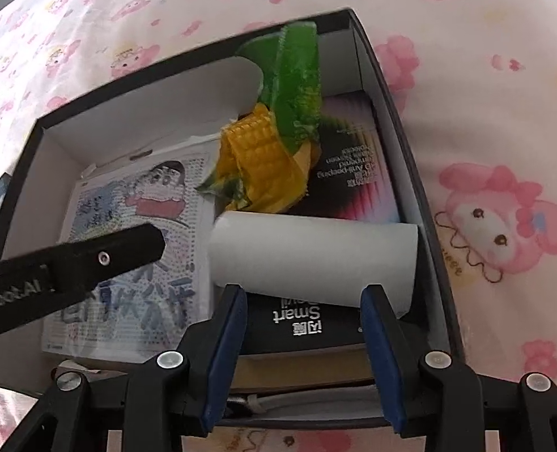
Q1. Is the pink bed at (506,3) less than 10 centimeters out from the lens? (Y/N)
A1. N

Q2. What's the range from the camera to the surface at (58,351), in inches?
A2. About 9.0 inches

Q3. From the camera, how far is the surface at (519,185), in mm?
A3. About 170 millimeters

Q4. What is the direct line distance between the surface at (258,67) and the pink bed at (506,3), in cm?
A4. About 23.9 centimeters

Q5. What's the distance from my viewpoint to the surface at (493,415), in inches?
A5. About 2.4 inches

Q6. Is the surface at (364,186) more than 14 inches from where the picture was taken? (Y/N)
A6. N

